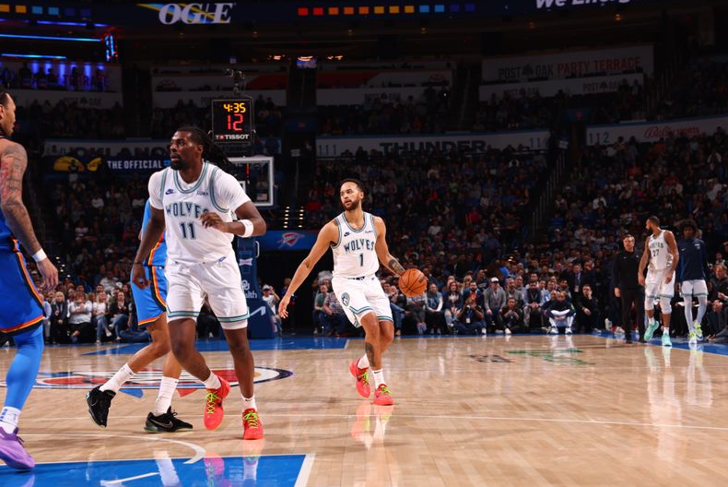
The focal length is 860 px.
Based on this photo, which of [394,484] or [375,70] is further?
[375,70]

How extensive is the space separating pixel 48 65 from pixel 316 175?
1198cm

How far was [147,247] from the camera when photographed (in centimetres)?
616

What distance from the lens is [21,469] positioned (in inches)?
195

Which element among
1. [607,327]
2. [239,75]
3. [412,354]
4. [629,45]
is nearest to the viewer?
[412,354]

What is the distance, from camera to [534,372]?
10.2 metres

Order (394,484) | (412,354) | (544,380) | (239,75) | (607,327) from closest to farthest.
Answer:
(394,484)
(544,380)
(412,354)
(239,75)
(607,327)

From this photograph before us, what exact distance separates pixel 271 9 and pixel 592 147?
39.1ft

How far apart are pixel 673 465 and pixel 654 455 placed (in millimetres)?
282

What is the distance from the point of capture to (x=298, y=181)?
2829 centimetres

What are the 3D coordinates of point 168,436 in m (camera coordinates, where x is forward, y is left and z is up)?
(6.07, 1.39, -1.37)

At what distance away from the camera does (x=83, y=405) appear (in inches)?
314

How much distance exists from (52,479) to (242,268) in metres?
12.4

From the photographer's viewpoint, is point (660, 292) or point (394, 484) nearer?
point (394, 484)

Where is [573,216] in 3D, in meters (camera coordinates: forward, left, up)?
(24.79, -6.06, 0.79)

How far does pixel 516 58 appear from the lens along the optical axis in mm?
31958

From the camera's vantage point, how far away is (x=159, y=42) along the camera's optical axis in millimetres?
33131

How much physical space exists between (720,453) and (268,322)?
13.8 metres

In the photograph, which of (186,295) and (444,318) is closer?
(186,295)

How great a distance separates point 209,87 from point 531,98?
1201 cm

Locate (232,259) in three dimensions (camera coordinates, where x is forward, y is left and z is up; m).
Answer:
(6.00, 0.92, -0.11)

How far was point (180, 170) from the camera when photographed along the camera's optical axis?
5860 mm

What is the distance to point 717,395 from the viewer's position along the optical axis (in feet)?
25.5
